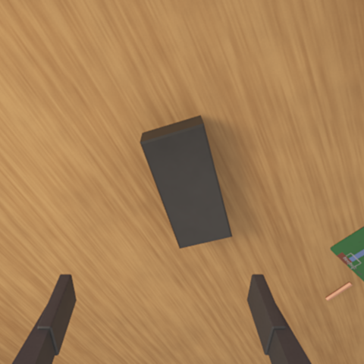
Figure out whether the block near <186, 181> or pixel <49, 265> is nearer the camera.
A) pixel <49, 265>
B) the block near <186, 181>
B
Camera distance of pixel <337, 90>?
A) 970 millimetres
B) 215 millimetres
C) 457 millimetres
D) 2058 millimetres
B
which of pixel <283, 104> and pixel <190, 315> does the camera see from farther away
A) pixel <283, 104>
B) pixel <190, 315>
B
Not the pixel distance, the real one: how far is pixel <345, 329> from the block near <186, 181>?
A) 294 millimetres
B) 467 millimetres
A
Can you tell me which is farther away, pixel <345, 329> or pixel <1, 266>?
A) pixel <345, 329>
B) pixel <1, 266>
A
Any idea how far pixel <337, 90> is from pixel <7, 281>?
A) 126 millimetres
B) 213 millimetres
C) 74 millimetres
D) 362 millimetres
D
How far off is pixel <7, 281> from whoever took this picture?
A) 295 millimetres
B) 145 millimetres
A
